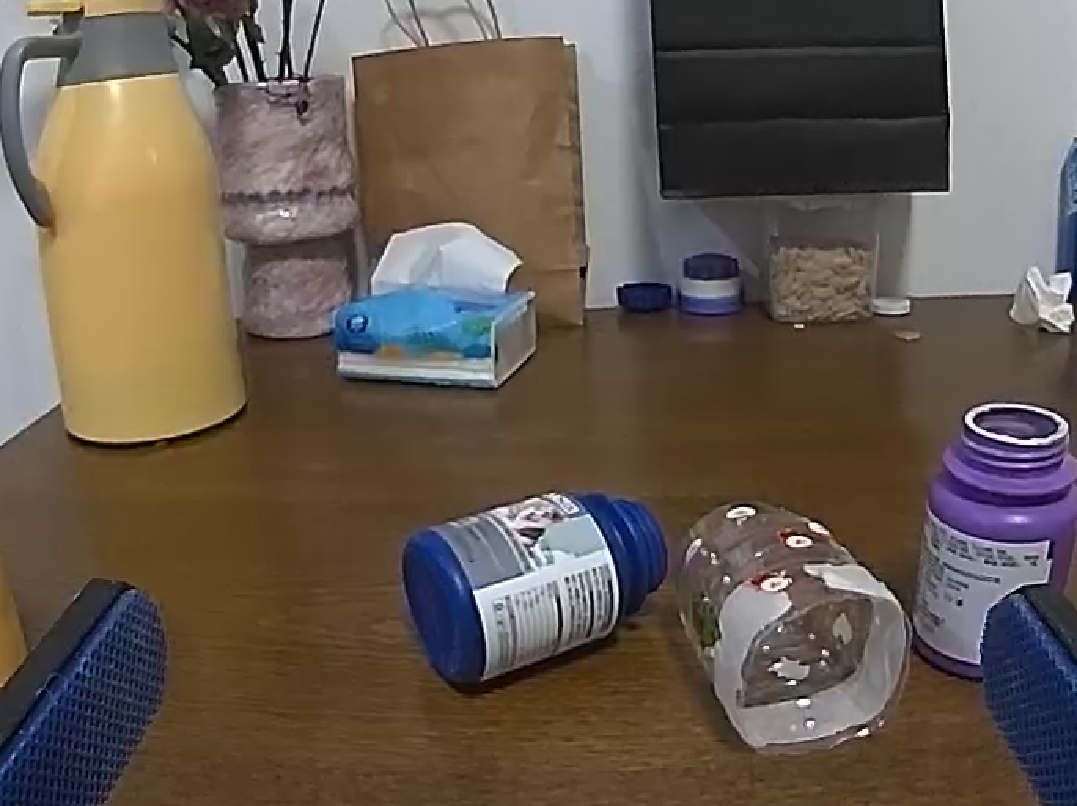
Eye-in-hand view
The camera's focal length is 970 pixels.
| the blue bottle at (511,586) longest visible dimension | 10.3 cm |
| the blue bottle at (511,586) width | 6.1 cm |
| depth reading for the blue bottle at (511,586) | 33.8 cm |
| the purple bottle at (1000,501) / the tissue box at (415,332) distance | 47.4 cm |
